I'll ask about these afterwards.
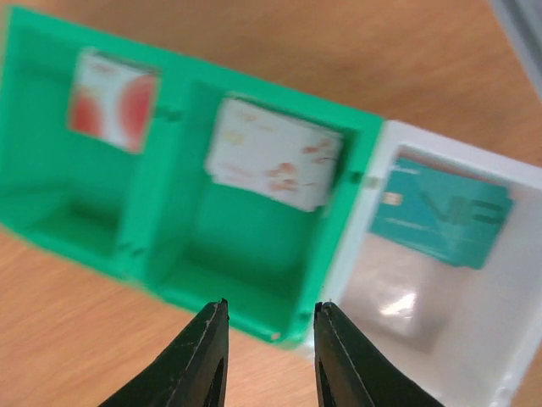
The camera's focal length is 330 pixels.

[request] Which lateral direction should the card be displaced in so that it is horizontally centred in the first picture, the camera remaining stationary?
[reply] right
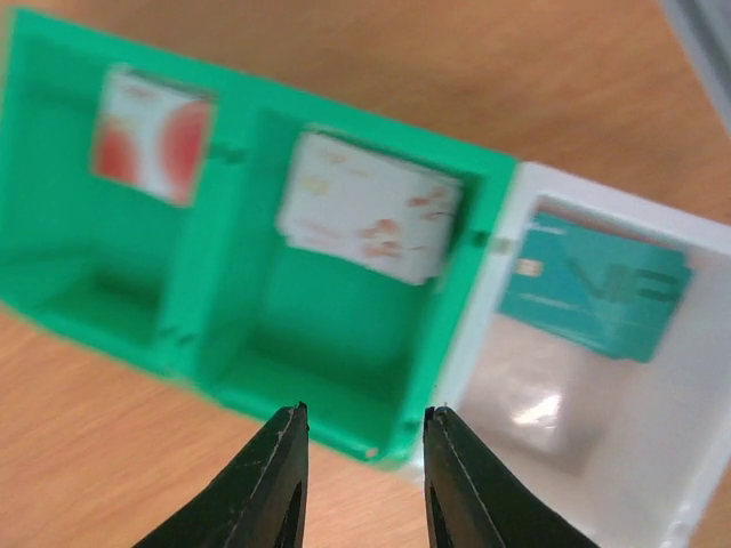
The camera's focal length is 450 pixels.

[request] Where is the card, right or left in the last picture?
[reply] left
